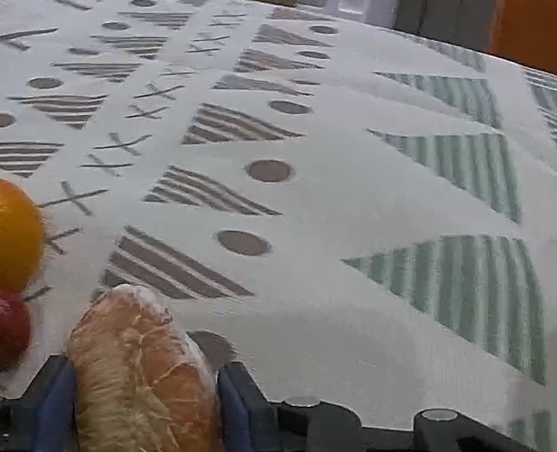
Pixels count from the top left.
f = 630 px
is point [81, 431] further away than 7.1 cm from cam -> yep
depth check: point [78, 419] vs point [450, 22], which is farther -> Point [450, 22] is more distant.
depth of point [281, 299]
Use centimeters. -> 19.9 cm.
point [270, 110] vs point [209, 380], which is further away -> It would be point [270, 110].
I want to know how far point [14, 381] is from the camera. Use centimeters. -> Around 16.1 cm.
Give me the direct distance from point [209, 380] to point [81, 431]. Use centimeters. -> It comes to 2.9 cm.
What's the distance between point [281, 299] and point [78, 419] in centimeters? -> Around 8.8 cm.
